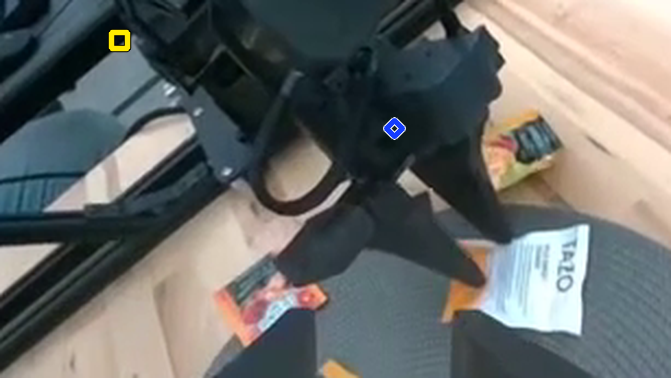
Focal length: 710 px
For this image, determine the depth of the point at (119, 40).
861 millimetres
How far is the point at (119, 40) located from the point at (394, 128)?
597 millimetres
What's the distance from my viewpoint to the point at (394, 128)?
362 millimetres
